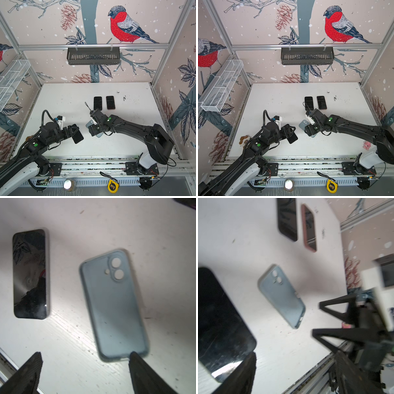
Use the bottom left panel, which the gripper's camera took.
1. In the tool frame, what's the up-or-down component of the offset to the black phone at (31, 274) from the tool axis?
28 millimetres up
2. Please say if the pale blue phone case at (114, 306) is on the left or right of the tool.
right
3. Determine if the end effector, advanced 68 millimetres along its pointing direction, would still be short of the black phone at (31, 274). Return a boolean.
true
4. What lateral offset separates the black phone at (31, 274) from the gripper's fingertips?
96 millimetres left
5. Measured only along the gripper's pointing direction, how far away from the fingertips is the pale blue phone case at (114, 306)?
82 millimetres
